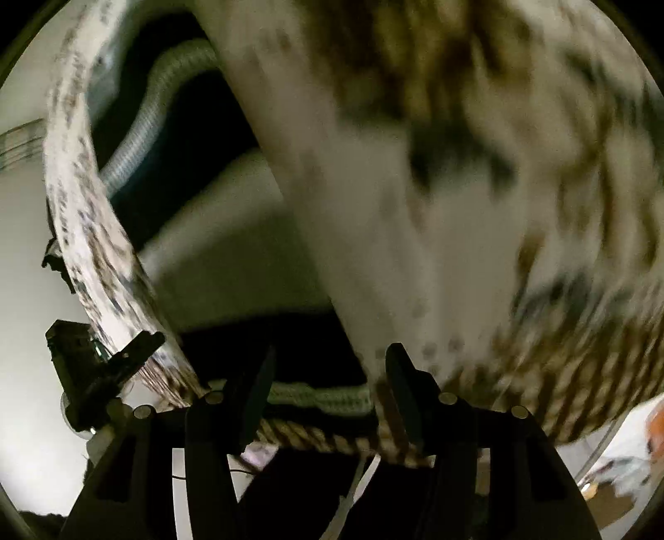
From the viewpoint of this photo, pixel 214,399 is 0.070 m away.
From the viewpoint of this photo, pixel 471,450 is 0.046 m away.
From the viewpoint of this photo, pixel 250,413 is 0.075 m away.
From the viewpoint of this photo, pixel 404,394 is 0.084 m away.
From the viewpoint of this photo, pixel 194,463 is 0.042 m away.
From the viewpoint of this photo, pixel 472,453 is 0.045 m away.
